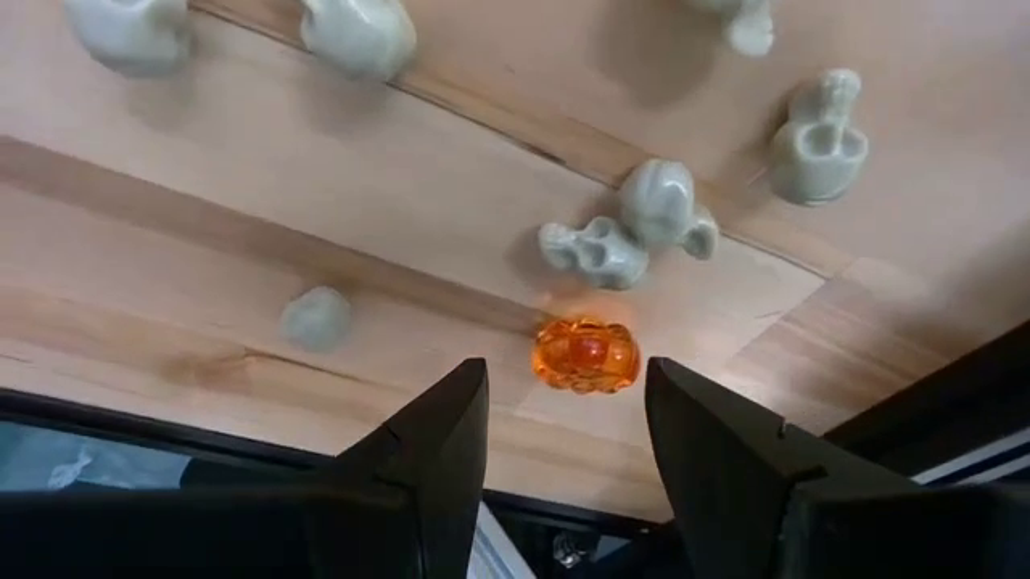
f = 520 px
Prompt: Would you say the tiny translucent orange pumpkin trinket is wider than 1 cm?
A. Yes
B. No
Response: A

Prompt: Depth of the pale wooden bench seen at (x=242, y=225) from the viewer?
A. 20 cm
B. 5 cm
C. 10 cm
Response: C

